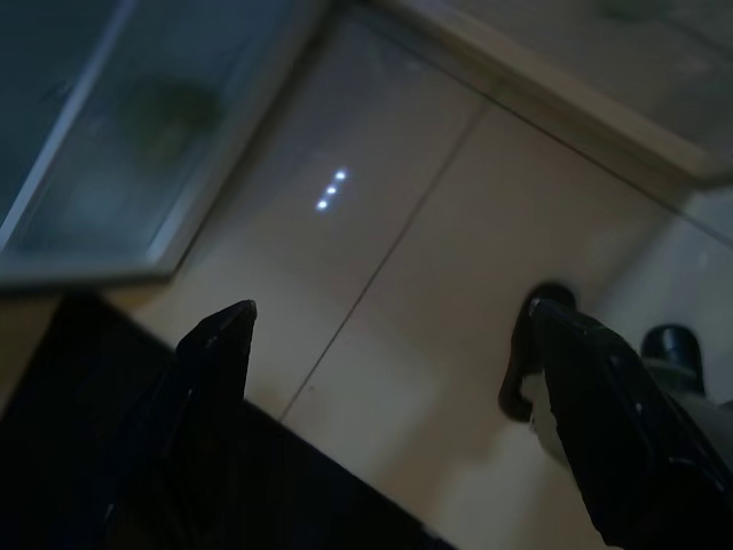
point (192, 430) depth value = 7.2 cm
camera-to-point (369, 464) distance = 67.6 cm
lens-to-point (551, 152) distance = 62.2 cm
point (369, 464) distance from point (192, 430) = 65.6 cm
point (410, 237) camera range = 65.4 cm
depth at point (620, 152) = 61.2 cm
